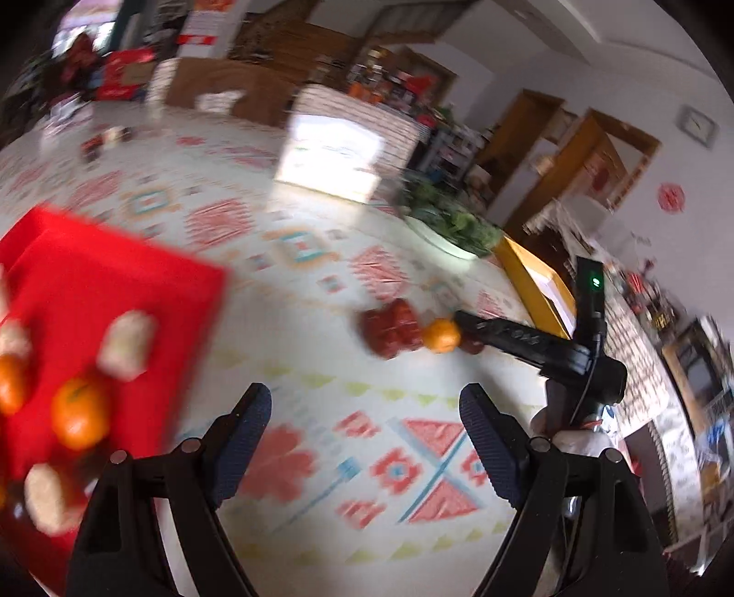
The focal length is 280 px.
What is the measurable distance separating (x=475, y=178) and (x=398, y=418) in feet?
12.738

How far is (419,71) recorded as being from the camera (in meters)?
3.203

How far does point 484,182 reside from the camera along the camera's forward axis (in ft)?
10.399

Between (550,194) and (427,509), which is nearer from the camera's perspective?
(427,509)

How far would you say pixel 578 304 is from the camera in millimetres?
179

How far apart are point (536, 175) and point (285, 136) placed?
2808 millimetres

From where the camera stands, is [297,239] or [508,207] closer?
[297,239]

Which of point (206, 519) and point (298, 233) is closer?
point (206, 519)

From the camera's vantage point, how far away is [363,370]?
21.4 cm

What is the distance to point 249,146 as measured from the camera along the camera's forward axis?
0.402 meters

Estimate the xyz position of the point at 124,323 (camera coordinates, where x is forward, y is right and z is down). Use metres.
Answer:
(0.116, -0.137, 0.008)

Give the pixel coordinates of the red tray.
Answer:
[114, 280]

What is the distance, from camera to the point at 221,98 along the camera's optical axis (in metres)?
0.577

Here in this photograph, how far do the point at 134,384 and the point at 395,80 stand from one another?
3.286 m

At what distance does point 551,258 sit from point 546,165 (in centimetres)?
143.3

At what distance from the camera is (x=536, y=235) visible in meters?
1.649

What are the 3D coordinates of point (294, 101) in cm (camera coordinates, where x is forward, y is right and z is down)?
(67.7, -22.1, -64.3)

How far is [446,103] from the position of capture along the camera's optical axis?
358.8 cm
